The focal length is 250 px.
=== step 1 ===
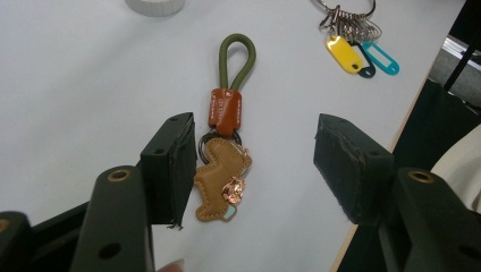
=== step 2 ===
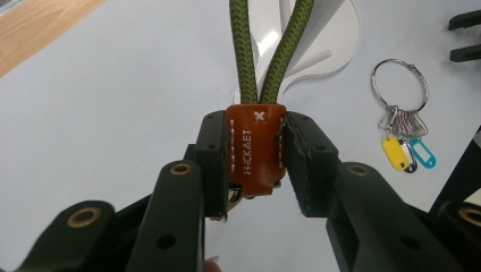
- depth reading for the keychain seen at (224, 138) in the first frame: 193 millimetres
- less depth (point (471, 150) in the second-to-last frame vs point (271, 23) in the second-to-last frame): Point (271, 23) in the second-to-last frame
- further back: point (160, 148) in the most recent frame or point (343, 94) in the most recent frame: Point (343, 94) in the most recent frame
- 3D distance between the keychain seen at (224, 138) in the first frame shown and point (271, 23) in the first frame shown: 148 millimetres
